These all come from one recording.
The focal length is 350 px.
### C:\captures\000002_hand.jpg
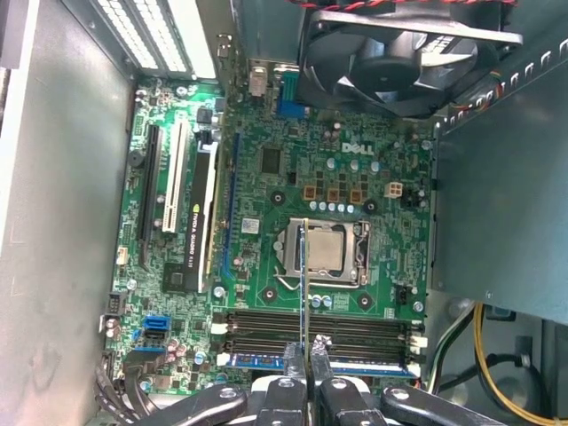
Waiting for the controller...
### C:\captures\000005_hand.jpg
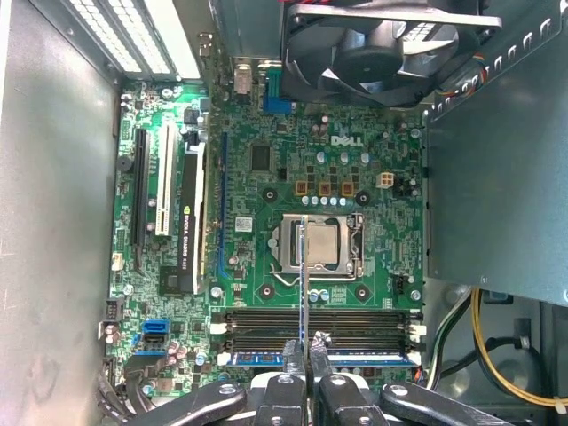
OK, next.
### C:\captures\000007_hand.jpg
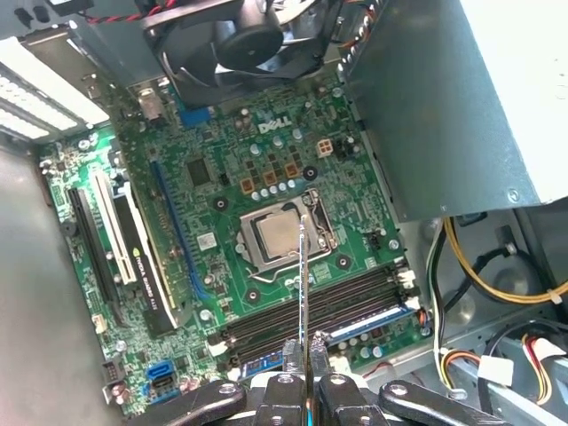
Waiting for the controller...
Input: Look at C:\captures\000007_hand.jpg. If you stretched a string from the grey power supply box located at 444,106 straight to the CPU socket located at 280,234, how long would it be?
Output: ~14.2 centimeters
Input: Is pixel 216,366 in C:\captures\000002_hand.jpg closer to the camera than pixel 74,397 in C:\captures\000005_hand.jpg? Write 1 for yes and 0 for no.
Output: 0
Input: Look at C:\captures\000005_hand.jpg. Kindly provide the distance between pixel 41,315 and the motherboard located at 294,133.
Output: ~20.9 centimeters
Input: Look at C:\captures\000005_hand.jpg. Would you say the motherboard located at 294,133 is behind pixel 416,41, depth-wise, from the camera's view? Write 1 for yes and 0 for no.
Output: 1
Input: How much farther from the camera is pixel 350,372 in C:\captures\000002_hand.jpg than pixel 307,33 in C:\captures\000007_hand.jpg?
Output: 4.2 centimeters
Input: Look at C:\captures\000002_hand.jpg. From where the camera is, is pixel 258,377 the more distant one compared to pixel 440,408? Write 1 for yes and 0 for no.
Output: 1
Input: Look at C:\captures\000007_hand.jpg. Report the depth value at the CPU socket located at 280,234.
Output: ~27.1 centimeters
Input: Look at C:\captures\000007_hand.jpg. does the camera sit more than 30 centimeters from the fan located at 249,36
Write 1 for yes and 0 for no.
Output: 0
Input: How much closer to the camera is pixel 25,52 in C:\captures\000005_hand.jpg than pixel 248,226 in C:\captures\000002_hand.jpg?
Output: 10.4 centimeters
